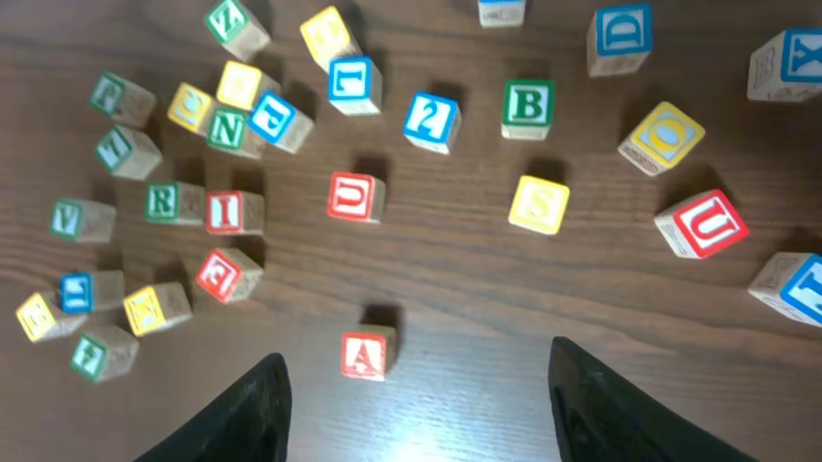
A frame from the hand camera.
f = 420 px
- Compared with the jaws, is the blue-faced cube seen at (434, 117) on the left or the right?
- right
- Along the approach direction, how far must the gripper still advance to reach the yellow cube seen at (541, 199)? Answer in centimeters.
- 16.8 cm
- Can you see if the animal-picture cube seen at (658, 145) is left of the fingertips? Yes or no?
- no
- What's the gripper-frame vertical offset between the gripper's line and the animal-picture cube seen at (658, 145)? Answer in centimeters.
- up: 1.5 cm
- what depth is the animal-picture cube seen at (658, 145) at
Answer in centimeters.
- 24.1 cm
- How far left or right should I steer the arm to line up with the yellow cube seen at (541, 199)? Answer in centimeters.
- right: 8.1 cm
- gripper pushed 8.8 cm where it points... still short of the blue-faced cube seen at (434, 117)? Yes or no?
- yes
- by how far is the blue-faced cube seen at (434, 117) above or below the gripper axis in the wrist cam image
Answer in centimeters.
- up: 2.5 cm
